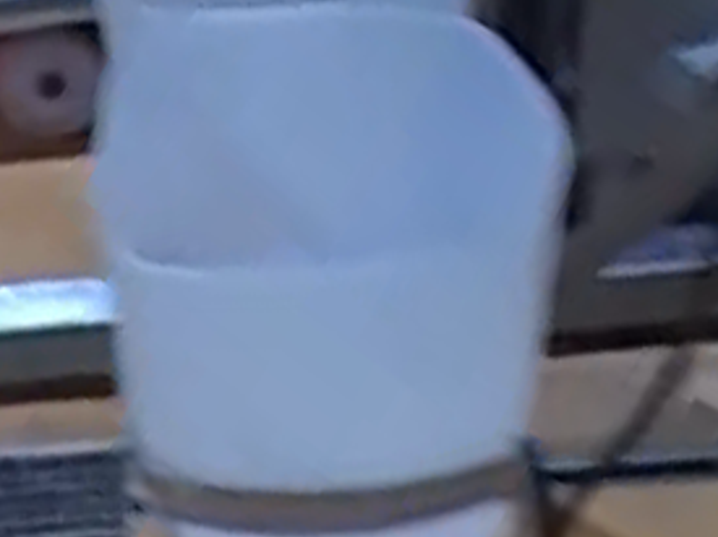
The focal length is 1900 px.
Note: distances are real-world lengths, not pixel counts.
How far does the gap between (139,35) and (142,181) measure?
11.9 cm

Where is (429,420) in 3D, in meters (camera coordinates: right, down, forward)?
(0.039, 0.085, 1.077)

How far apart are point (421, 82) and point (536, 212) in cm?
12.0

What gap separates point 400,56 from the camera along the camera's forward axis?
1.20 meters

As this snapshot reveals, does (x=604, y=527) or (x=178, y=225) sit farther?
(x=604, y=527)

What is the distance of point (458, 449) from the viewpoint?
1.08m

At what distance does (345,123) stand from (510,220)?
125 millimetres

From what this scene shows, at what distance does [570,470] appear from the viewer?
1.97 m

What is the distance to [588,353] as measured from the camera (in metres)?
2.10

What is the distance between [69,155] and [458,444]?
1.50 meters

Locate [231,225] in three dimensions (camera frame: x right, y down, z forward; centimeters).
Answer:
(-7.6, -2.6, 113.1)

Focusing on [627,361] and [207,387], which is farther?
[627,361]

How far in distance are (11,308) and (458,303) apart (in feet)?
3.04

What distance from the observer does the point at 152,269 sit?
3.571 ft

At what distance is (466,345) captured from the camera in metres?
1.09

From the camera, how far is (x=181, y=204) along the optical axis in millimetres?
1155

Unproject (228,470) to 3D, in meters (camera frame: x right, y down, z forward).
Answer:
(-0.076, 0.118, 1.111)

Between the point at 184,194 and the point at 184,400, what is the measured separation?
13.3 cm

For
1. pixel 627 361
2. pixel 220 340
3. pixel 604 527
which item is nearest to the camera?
pixel 220 340

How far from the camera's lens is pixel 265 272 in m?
1.09

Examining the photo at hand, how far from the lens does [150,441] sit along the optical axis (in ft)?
3.71

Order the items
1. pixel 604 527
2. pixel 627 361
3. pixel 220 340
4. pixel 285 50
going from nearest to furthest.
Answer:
pixel 220 340 → pixel 285 50 → pixel 604 527 → pixel 627 361
